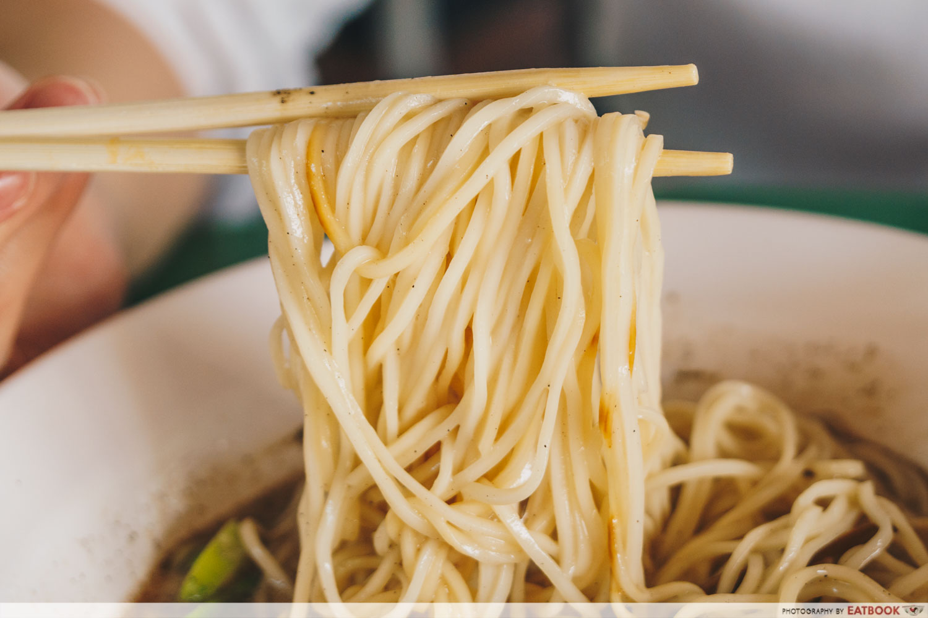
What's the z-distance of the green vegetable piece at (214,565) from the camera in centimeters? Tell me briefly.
Estimated at 15.6 cm.
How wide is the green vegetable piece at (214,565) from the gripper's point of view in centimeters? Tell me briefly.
Around 0.8 cm across.
